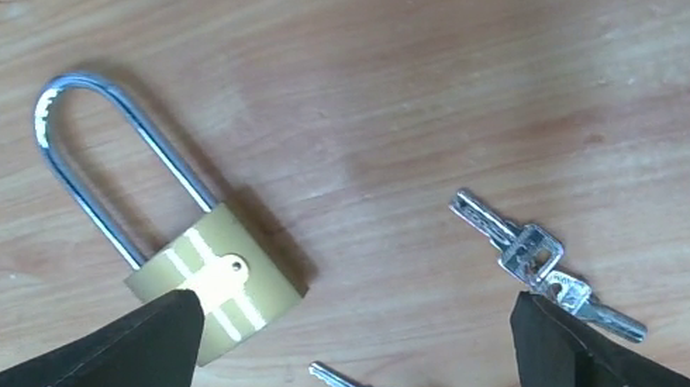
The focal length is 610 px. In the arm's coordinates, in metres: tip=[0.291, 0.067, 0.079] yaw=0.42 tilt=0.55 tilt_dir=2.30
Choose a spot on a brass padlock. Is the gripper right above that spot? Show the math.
Brass padlock: at (214, 263)
Spot straight below the gripper: (393, 219)
Gap right in the image ≈ -0.062 m
Gap up in the image ≈ -0.015 m
Image right, in the arm's axes = (cos(yaw), sin(yaw)) = (cos(0.42), sin(0.42)) = (0.913, 0.408)
Image up, in the arm's axes = (-sin(yaw), cos(yaw)) = (-0.408, 0.913)
Move = gap right * image right + gap up * image up = -0.062 * (0.913, 0.408) + (-0.015) * (-0.408, 0.913) = (-0.050, -0.039) m
New position = tip + move = (0.291, 0.067) + (-0.050, -0.039) = (0.241, 0.028) m
Length of the move = sqrt((-0.050)^2 + (-0.039)^2) = 0.063 m
Lined up (within 0.02 m)? 0.063 >= 0.02, so no
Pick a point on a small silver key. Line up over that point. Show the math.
Small silver key: at (530, 246)
Spot straight below the gripper: (393, 219)
Gap right in the image ≈ 0.046 m
Gap up in the image ≈ -0.006 m
Image right, in the arm's axes = (cos(yaw), sin(yaw)) = (cos(0.42), sin(0.42)) = (0.913, 0.408)
Image up, in the arm's axes = (-sin(yaw), cos(yaw)) = (-0.408, 0.913)
Move = gap right * image right + gap up * image up = 0.046 * (0.913, 0.408) + (-0.006) * (-0.408, 0.913) = (0.044, 0.013) m
New position = tip + move = (0.291, 0.067) + (0.044, 0.013) = (0.335, 0.080) m
Length of the move = sqrt(0.044^2 + 0.013^2) = 0.046 m
Lined up already (within 0.02 m)? 0.046 >= 0.02, so no
